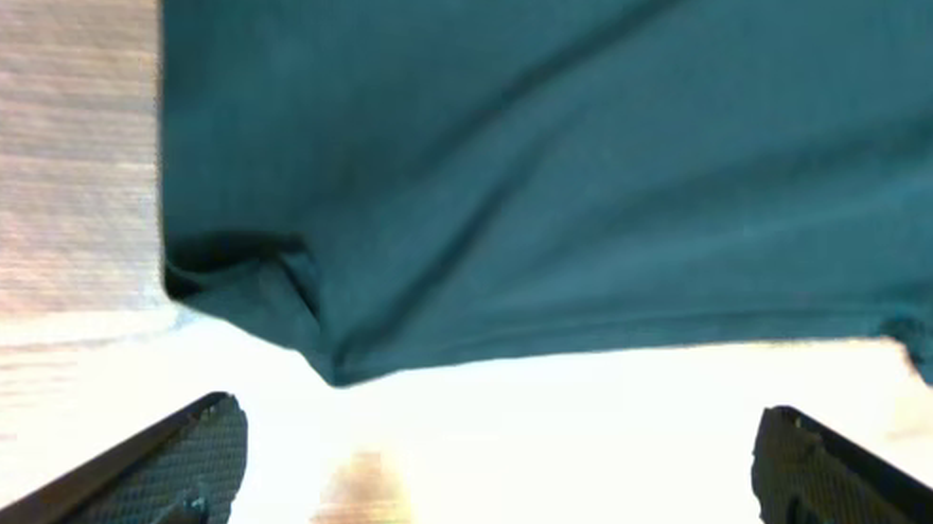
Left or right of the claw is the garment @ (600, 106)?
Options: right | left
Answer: right
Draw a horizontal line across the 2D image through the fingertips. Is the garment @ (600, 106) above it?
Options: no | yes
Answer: yes
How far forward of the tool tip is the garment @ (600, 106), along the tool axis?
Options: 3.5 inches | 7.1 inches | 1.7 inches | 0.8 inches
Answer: 7.1 inches
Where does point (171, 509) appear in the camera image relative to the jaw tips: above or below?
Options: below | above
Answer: below
